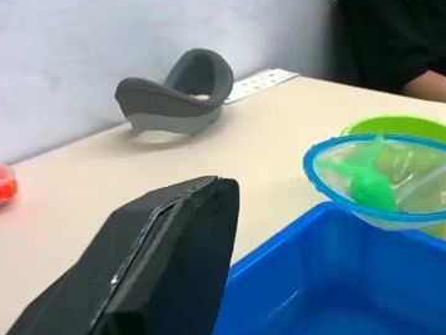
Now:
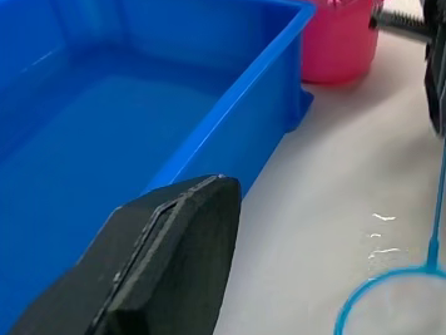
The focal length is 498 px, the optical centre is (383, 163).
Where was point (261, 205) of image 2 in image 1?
out of view
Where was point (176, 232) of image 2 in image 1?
on the gripper
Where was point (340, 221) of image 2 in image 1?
out of view
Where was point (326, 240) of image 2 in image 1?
out of view
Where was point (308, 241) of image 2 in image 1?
out of view
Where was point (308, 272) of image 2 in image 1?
out of view
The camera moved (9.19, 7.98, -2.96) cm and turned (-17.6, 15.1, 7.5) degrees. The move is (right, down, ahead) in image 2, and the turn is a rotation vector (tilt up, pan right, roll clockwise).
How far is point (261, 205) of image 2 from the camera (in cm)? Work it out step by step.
Match in image 1: out of view, so can't triangulate
Estimated depth ≈ 31.0 cm
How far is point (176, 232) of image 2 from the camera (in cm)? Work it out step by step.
Match in image 1: it moves with the camera, so can't triangulate
Estimated depth ≈ 6.6 cm
